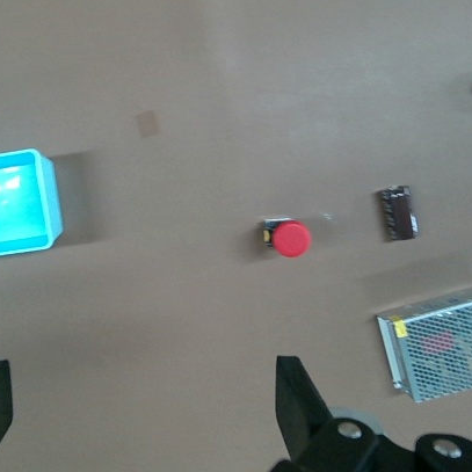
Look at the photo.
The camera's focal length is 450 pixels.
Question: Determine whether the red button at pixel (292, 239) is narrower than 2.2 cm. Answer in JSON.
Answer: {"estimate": false}

